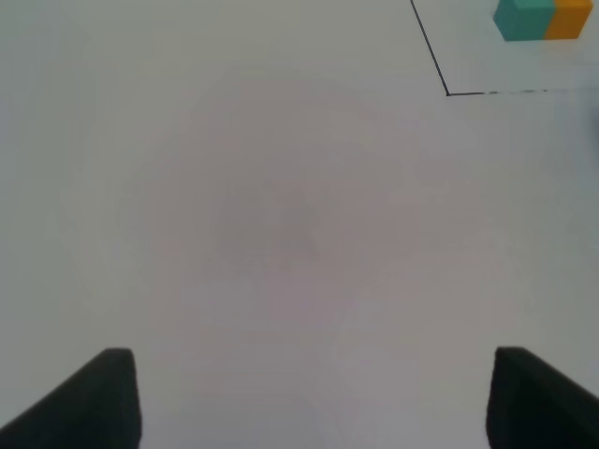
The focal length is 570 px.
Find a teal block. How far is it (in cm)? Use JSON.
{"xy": [520, 19], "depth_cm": 53.9}
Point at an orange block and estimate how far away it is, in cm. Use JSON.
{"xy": [566, 23], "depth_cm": 54.7}
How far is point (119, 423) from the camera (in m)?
0.115
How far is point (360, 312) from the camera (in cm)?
37.4
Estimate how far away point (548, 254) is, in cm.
40.9
